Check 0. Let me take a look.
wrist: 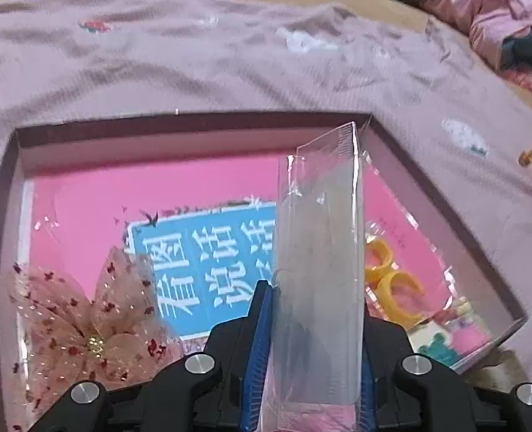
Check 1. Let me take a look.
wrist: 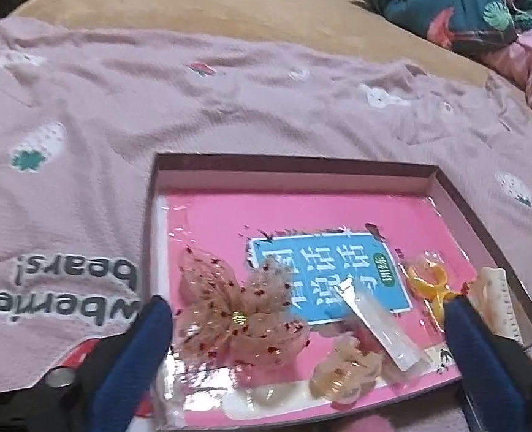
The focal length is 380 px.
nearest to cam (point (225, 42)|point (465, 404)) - Point (465, 404).
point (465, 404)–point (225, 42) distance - 24.1in.
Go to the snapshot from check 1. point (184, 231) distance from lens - 12.0in.
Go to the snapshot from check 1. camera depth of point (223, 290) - 9.5in.
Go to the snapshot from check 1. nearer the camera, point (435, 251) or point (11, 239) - Point (11, 239).
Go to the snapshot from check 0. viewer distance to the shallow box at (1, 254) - 6.8in.
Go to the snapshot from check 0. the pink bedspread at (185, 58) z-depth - 14.3in.
